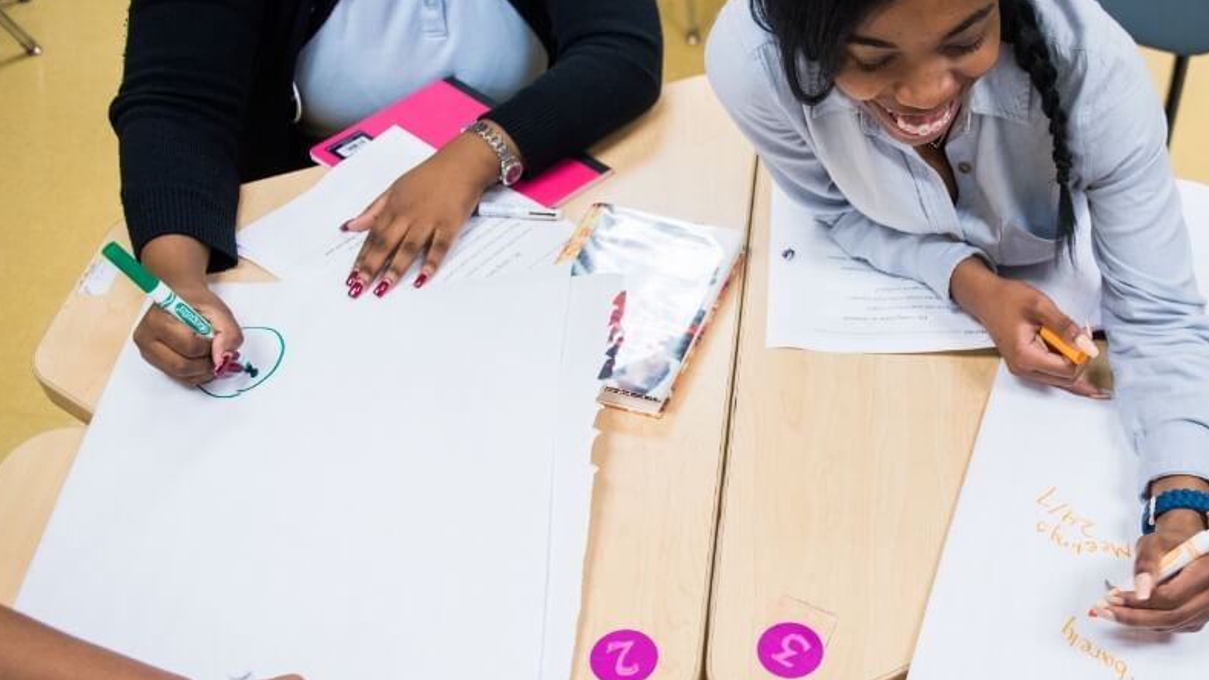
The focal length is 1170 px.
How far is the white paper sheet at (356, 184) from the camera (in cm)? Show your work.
Edge pixels: (249, 262), (558, 213)
Physical span ≈ 33.3 cm
Apparent span = √((558 − 249)² + (262 − 213)²) = 313 px
Depth = focal length × physical span / apparent span = 1170 × 33.3 / 313 = 124.5 cm
